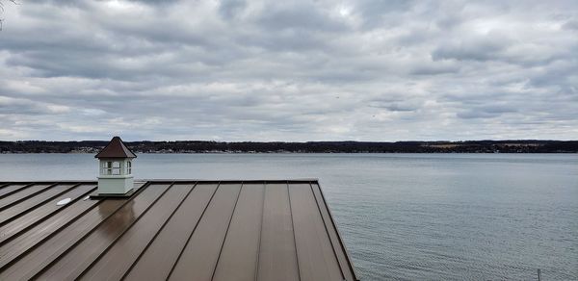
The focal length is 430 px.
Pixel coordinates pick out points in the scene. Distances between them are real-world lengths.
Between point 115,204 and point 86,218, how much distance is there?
1.47 metres

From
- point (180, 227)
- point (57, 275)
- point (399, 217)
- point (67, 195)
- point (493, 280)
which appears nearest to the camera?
point (57, 275)

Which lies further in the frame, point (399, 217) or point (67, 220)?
point (399, 217)

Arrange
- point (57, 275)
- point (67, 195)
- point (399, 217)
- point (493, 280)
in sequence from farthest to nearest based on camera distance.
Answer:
point (399, 217), point (493, 280), point (67, 195), point (57, 275)

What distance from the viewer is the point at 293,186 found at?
16.7 metres

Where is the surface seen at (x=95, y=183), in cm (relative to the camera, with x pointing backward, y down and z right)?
(-1728, 171, -769)

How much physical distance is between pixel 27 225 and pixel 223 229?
5.64m

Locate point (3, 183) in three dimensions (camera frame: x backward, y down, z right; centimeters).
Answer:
(-1709, 169, -1125)

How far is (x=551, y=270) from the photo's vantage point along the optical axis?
2550cm

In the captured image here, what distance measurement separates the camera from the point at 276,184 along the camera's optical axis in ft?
55.7

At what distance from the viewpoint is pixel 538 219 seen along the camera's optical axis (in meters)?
40.5

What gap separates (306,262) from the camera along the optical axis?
10734 millimetres

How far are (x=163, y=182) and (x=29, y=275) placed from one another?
25.8ft

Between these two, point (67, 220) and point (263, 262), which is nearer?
point (263, 262)

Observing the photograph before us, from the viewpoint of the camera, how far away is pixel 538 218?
41.0 m

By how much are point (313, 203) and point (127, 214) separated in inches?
237

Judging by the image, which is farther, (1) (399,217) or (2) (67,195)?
(1) (399,217)

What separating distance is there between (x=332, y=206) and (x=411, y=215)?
8.63 m

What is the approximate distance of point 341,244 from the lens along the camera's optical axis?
11508mm

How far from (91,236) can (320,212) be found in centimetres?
674

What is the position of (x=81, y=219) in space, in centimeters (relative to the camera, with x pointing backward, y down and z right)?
(-1313, 240, -628)

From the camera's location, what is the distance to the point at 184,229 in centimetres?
1259

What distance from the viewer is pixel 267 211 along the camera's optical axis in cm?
1402
